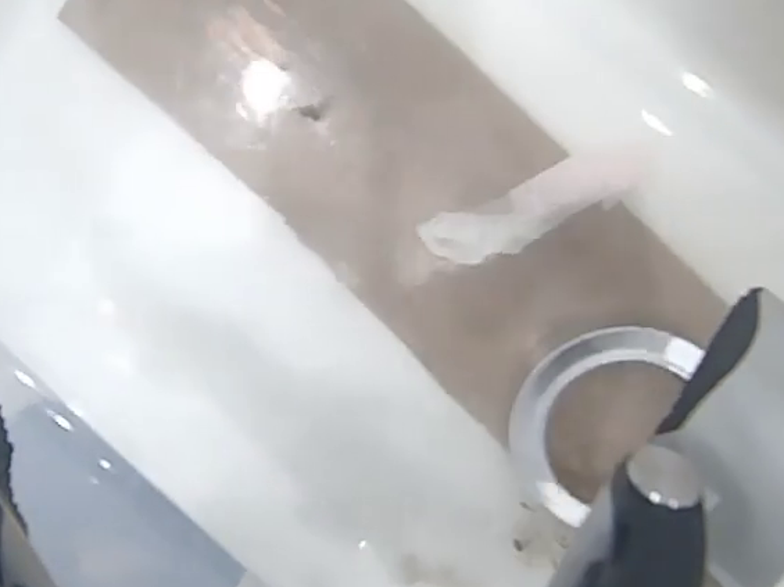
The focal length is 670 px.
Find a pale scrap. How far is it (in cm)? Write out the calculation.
Position in the image: (523, 217)
Edge pixels: (431, 254), (642, 161)
Apparent size = sqrt((642 - 431)^2 + (254 - 161)^2) = 231 px
Physical size: about 5.1 cm
Distance = focal length * physical size / apparent size = 670 * 5.1 / 231 = 14.8 cm
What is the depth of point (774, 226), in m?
0.145
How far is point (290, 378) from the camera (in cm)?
17.4
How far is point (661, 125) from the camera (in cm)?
14.6
